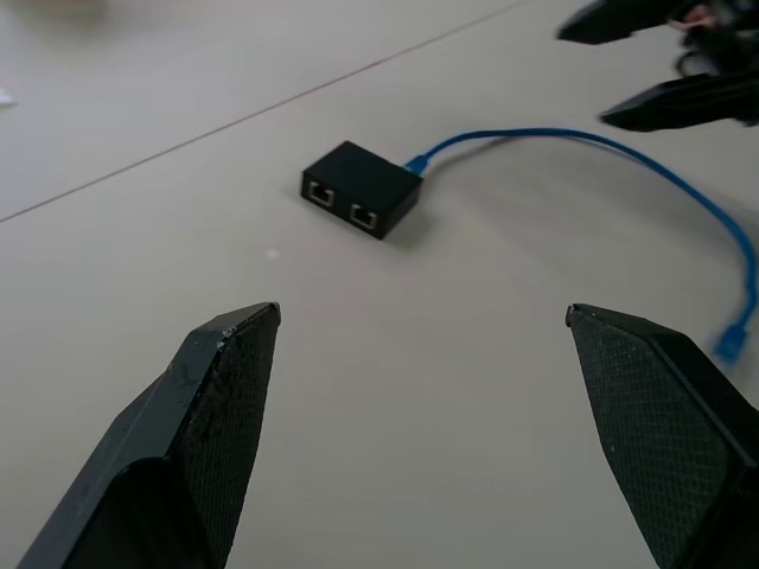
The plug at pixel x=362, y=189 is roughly 6 cm across.
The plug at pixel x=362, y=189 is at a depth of 25 cm.
